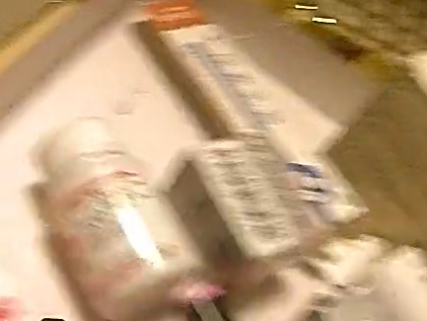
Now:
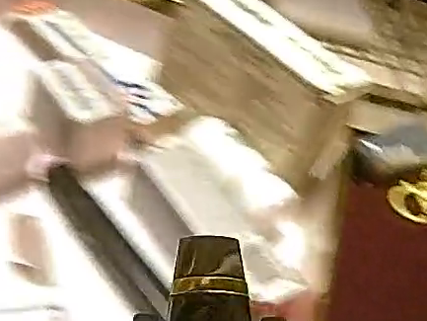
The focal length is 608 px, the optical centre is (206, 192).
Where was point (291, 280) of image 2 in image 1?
out of view
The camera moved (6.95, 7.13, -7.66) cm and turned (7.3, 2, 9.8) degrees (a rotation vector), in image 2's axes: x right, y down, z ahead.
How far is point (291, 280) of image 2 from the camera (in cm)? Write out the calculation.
Match in image 1: out of view, so can't triangulate
Estimated depth: about 23.8 cm
